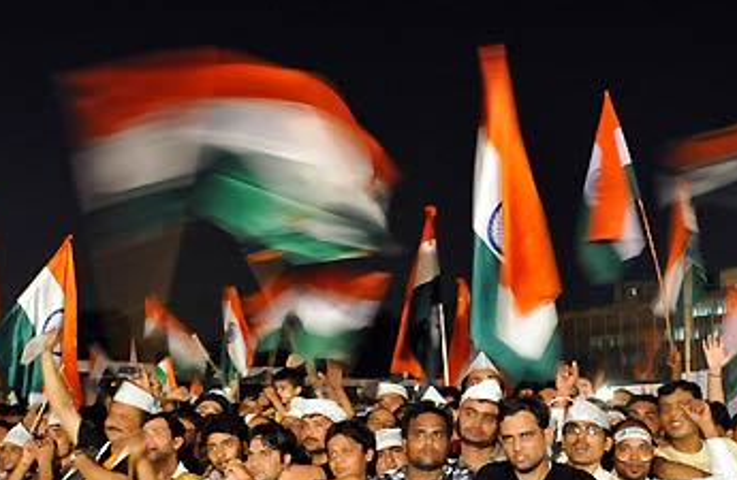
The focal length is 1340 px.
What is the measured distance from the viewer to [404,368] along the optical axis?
14653mm

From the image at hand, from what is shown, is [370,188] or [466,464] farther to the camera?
[370,188]

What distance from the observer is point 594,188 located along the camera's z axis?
38.8 ft

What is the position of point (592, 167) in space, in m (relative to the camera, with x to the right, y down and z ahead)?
(2.00, -0.65, 11.85)

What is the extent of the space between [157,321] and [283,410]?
10303 millimetres

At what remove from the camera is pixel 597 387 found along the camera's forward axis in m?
12.0

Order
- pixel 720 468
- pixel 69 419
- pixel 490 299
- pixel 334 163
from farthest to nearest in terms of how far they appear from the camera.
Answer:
pixel 334 163, pixel 490 299, pixel 69 419, pixel 720 468

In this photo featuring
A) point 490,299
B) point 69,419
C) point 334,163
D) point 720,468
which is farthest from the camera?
point 334,163

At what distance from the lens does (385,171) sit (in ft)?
40.2

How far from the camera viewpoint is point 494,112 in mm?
10448

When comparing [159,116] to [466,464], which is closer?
[466,464]

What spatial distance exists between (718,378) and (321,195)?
5.01 metres

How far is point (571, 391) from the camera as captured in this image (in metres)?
9.58

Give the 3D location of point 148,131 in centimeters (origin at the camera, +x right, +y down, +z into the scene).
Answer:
(-188, -93, 1161)

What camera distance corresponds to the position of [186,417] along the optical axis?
28.3 ft

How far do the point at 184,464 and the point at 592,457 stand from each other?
9.58 ft

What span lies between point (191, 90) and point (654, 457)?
629 cm

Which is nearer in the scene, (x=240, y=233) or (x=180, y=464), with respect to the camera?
(x=180, y=464)

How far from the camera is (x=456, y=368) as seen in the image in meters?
15.5

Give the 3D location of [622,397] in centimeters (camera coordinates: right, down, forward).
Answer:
(179, 112, 937)

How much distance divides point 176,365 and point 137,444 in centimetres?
1305

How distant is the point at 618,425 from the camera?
6.60 metres

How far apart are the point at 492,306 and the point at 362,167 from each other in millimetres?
2473
